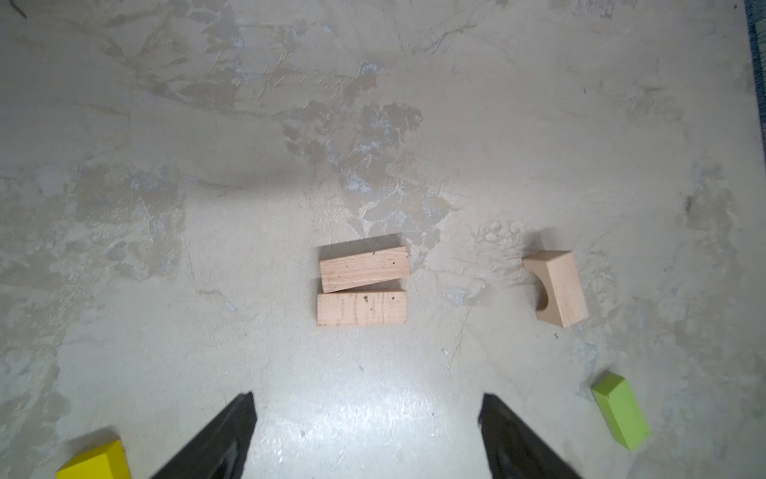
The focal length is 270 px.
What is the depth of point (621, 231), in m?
0.295
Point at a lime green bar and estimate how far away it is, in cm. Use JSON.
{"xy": [620, 410], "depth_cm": 26.5}
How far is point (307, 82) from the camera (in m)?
0.234
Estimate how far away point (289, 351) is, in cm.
22.1
